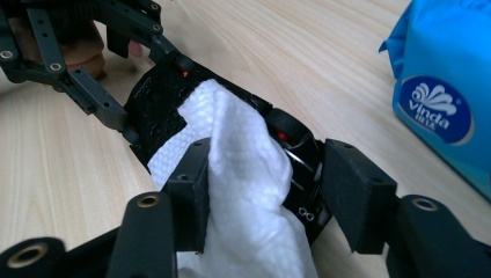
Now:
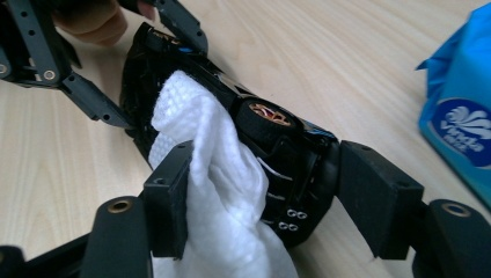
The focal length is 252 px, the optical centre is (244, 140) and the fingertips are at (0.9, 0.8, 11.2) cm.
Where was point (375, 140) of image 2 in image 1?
[351, 129]
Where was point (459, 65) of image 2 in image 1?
[412, 42]
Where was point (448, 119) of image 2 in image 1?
[415, 98]
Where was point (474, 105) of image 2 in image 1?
[433, 81]
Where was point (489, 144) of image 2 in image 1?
[455, 119]
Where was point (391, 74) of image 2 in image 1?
[362, 59]
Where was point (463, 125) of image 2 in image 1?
[428, 102]
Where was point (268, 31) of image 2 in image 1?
[237, 36]
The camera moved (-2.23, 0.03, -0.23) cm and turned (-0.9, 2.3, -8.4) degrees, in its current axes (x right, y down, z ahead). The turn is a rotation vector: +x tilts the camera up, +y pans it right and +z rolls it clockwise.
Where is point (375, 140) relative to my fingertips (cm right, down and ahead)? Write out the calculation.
Same point in image 1: (351, 129)
Lens distortion: small
Without the rotation = (351, 129) rotated by (0.9, -2.3, 8.4) degrees = (340, 140)
Parallax in x = 340 − 375 = -35 px
Pixels from centre = 340 − 244 = 96 px
Depth = (focal length × move right − pixels from centre × move ahead) / parallax = (252 × (-2.23) − 96 × (-0.23)) / (-35) = (-561.96 − (-22.08)) / (-35) = -539.88 / (-35) = 15.4 cm
Right of the camera = (x − centre x) × depth / focal length = (375 − 244) × 15.4 / 252 = 8.0 cm
Down from the camera = (y − centre y) × depth / focal length = (140 − 140) × 15.4 / 252 = 0.0 cm
From the fingertips = (right, down, depth) − fingertips = (8.0, 0.0, 15.4) − (0.9, 0.8, 11.2) = (7.1, -0.8, 4.2) cm
Between the fingers? no
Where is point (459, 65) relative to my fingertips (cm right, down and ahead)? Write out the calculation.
Same point in image 1: (412, 42)
Lens distortion: small
Without the rotation = (412, 42) rotated by (0.9, -2.3, 8.4) degrees = (411, 64)
Parallax in x = 411 − 459 = -48 px
Pixels from centre = 411 − 244 = 167 px
Depth = (focal length × move right − pixels from centre × move ahead) / parallax = (252 × (-2.23) − 167 × (-0.23)) / (-48) = (-561.96 − (-38.41)) / (-48) = -523.55 / (-48) = 10.9 cm
Right of the camera = (x − centre x) × depth / focal length = (459 − 244) × 10.9 / 252 = 9.3 cm
Down from the camera = (y − centre y) × depth / focal length = (65 − 140) × 10.9 / 252 = -3.2 cm
From the fingertips = (right, down, depth) − fingertips = (9.3, -3.2, 10.9) − (0.9, 0.8, 11.2) = (8.4, -4.0, -0.3) cm
Between the fingers? no
